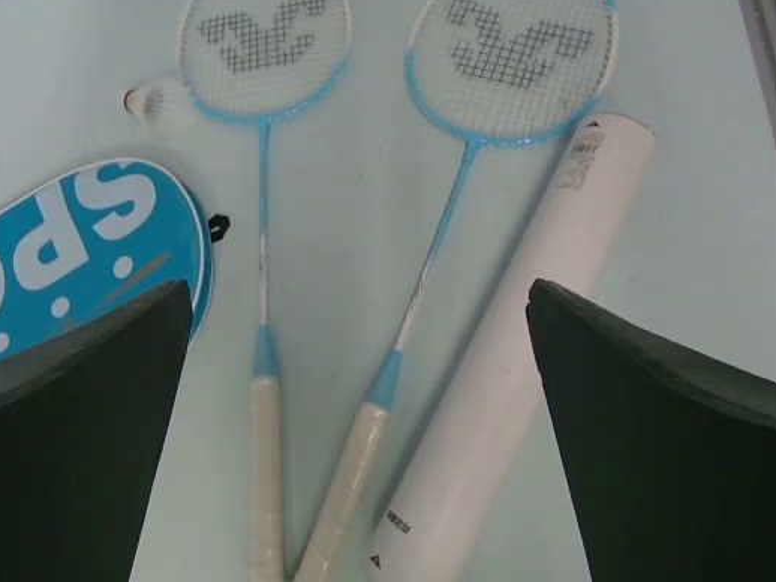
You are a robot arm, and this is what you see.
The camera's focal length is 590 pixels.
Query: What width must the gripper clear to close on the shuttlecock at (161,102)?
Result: 58mm
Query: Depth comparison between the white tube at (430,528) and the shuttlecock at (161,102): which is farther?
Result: the shuttlecock
